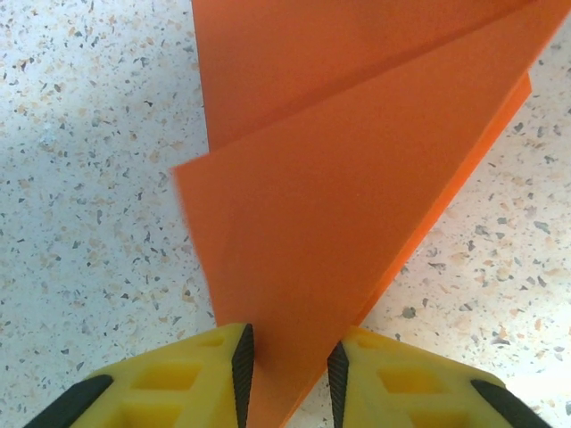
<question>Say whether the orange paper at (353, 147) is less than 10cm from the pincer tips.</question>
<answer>Yes.</answer>
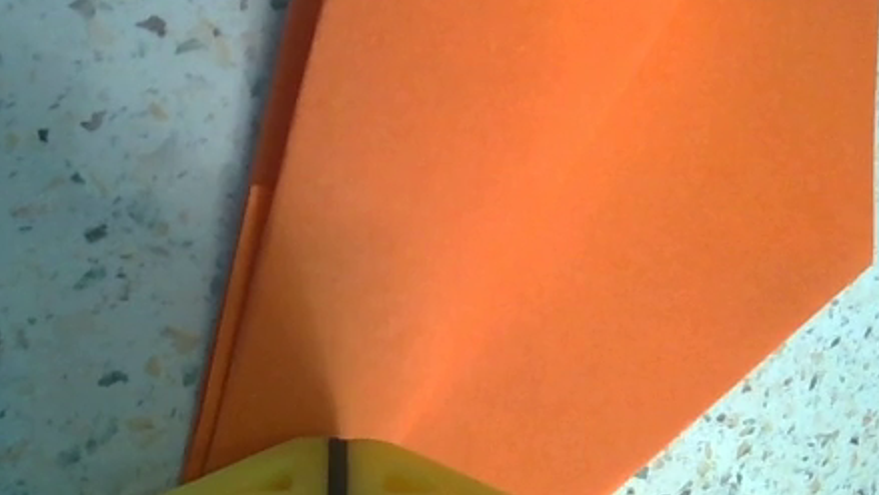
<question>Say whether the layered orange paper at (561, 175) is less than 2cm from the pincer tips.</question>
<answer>No.</answer>
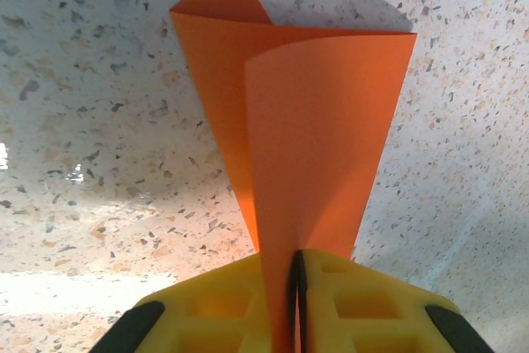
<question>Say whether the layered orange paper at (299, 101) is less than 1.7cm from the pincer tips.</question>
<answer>No.</answer>
